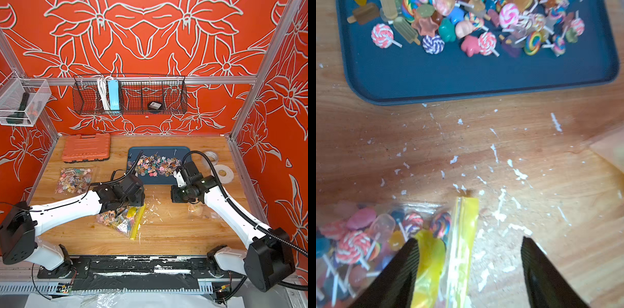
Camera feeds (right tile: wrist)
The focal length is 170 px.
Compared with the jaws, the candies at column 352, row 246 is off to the left.
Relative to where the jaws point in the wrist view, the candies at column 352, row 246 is 4.5 centimetres down.
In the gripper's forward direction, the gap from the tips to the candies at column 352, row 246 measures 3.2 centimetres.
